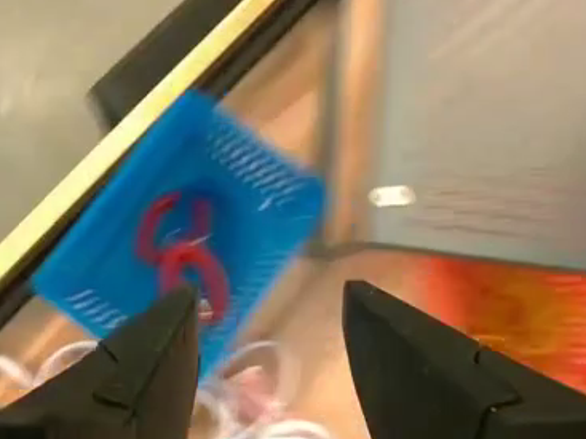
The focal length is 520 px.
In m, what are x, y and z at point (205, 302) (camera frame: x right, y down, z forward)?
(-0.059, 0.055, 0.343)

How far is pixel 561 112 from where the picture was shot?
0.252 meters

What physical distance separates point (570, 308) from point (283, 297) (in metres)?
0.192

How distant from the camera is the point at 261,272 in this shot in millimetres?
330

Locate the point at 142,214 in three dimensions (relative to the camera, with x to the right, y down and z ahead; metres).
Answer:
(-0.104, -0.003, 0.347)

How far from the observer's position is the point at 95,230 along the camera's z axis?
306mm

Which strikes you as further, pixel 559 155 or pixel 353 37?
pixel 353 37

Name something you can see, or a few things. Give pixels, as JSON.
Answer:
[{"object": "red ring band", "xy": [176, 249]}]

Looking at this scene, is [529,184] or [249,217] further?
[249,217]

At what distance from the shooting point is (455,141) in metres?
0.243

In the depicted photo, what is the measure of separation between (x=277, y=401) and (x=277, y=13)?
0.895 ft

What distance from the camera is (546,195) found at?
0.246 metres

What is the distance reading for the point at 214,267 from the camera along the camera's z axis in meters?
0.351

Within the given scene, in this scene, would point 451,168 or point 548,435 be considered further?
point 451,168

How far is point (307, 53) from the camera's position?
386mm

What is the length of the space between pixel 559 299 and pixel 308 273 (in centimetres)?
16.9

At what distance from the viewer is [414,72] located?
244mm
